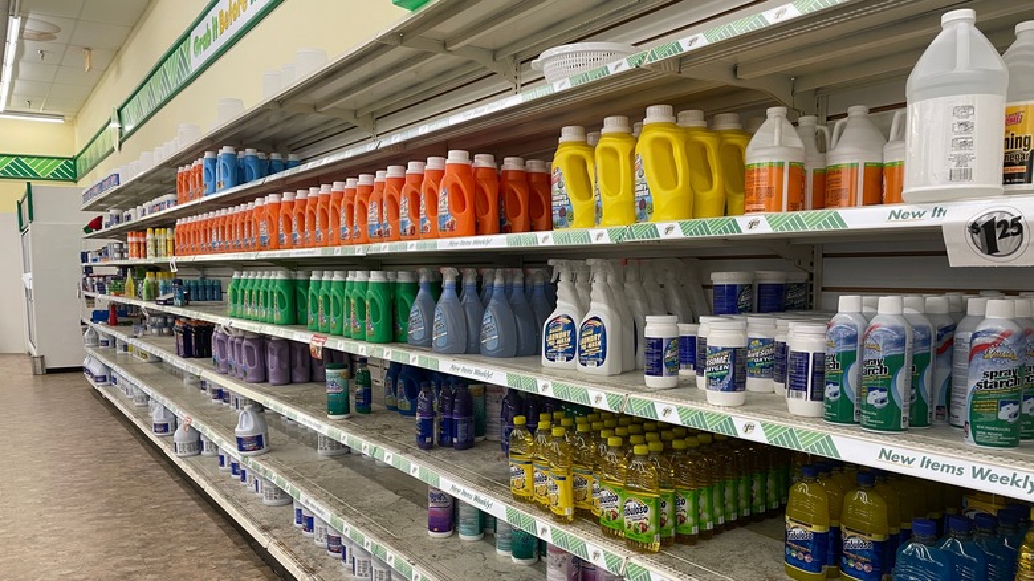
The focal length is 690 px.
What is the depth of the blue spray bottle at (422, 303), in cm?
253.7
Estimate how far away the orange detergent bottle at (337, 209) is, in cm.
297.7
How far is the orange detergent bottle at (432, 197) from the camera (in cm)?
233.0
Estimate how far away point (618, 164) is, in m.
1.72
